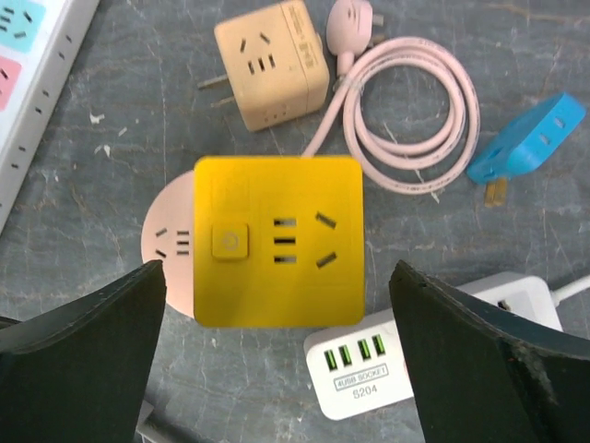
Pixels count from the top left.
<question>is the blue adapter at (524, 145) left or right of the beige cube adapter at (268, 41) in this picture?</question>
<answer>Right.</answer>
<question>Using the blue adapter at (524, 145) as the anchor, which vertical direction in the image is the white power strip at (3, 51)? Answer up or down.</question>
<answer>Up.</answer>
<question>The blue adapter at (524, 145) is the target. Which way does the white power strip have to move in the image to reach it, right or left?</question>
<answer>Right.</answer>
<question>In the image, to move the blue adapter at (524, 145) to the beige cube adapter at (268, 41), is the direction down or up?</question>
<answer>Up.</answer>
